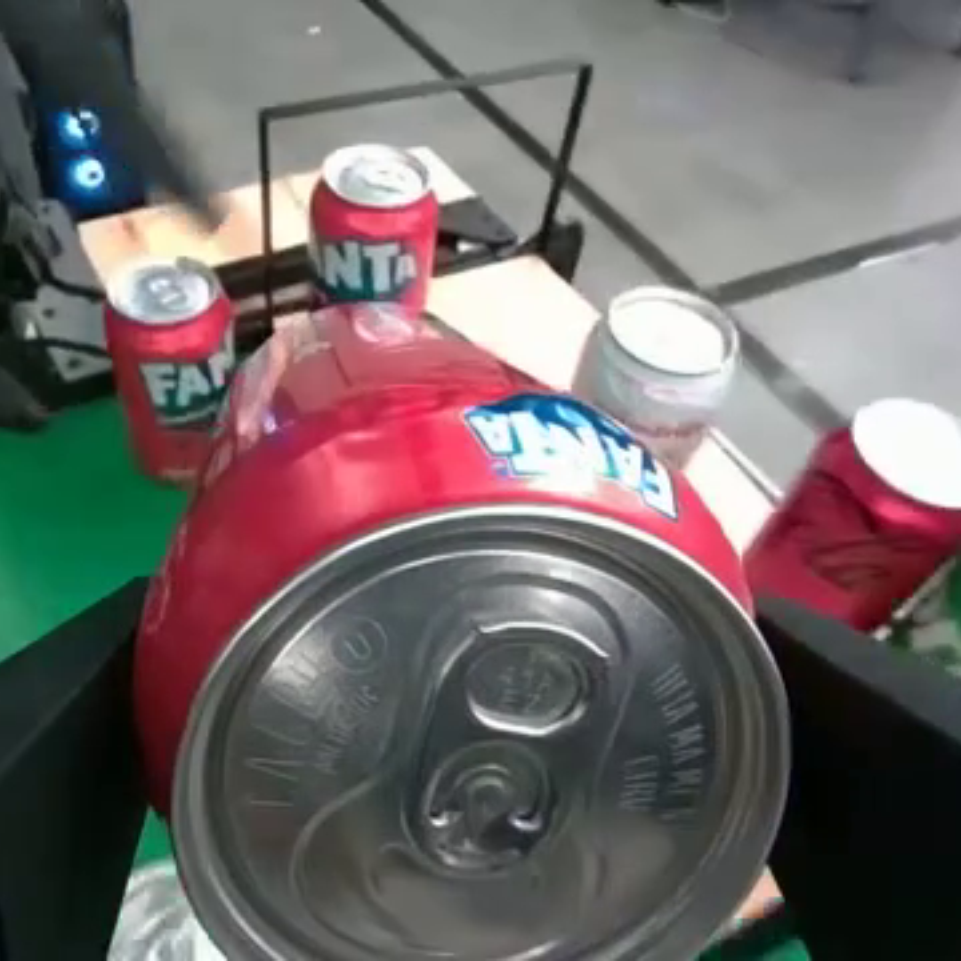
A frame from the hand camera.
Query: Find the distance between the red Coca-Cola can at <898, 489> and the camera. Give it in centimetres. Return JSON.
Result: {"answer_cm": 31.4}
Query: What's the left-right separation from the fingertips to the red Coca-Cola can at <898, 489>? Give it in centimetres. Return JSON. Positive means left.
Result: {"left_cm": -18.0}
